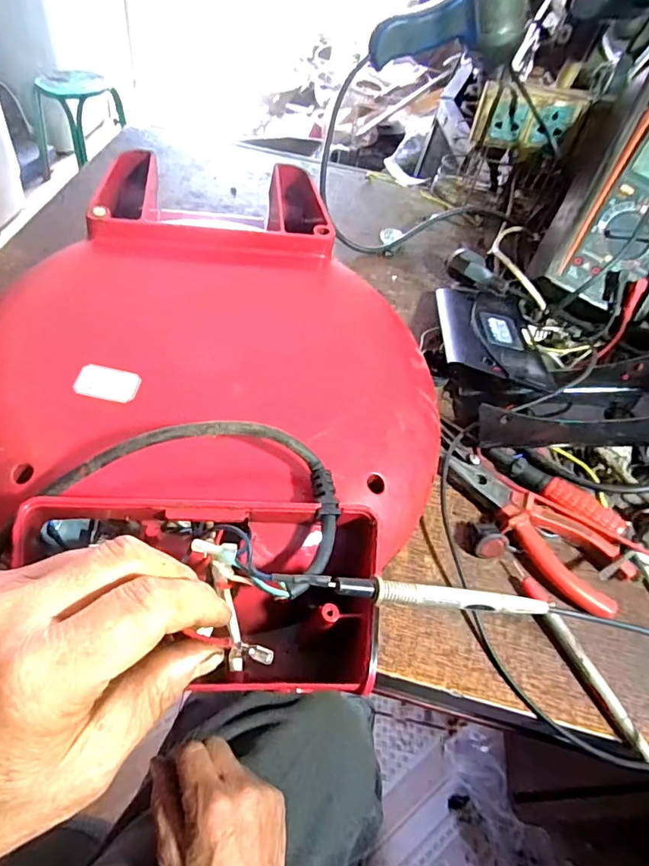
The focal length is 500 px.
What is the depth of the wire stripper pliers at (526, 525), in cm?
35.4
